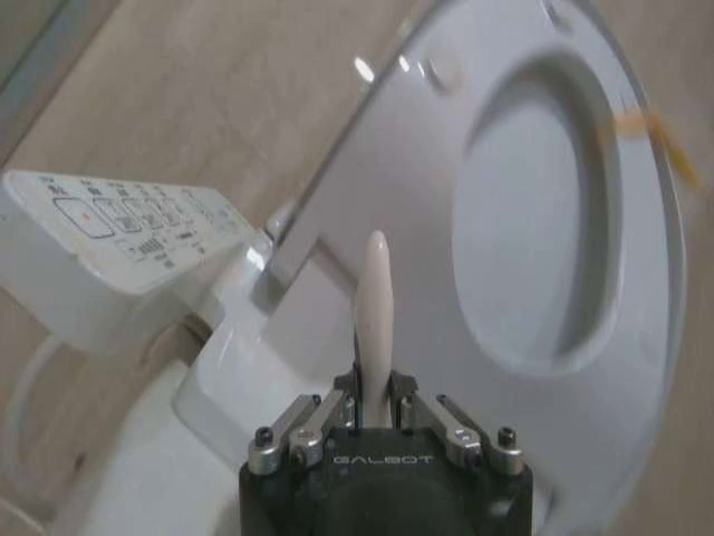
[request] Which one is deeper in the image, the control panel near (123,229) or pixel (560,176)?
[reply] Pixel (560,176)
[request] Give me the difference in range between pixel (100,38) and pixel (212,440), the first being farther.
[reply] 13.0 inches
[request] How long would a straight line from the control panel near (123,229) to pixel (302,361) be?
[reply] 7.0 inches
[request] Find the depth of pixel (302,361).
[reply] 13.2 inches
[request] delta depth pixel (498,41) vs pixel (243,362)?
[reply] 3.3 inches
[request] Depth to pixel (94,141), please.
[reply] 23.4 inches
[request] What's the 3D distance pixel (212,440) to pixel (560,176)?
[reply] 17.7 inches
